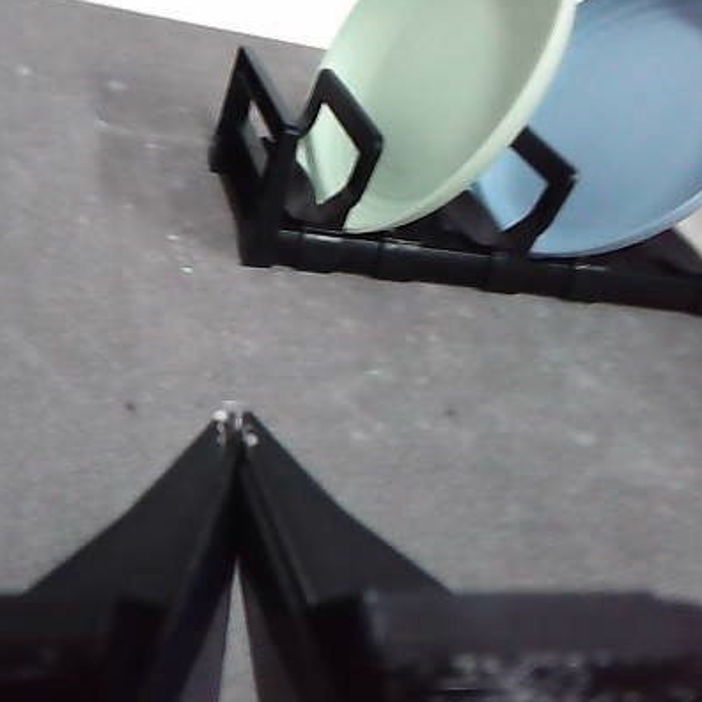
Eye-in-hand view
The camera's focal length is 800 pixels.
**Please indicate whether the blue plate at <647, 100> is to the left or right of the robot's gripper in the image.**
right

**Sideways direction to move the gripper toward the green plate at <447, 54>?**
right

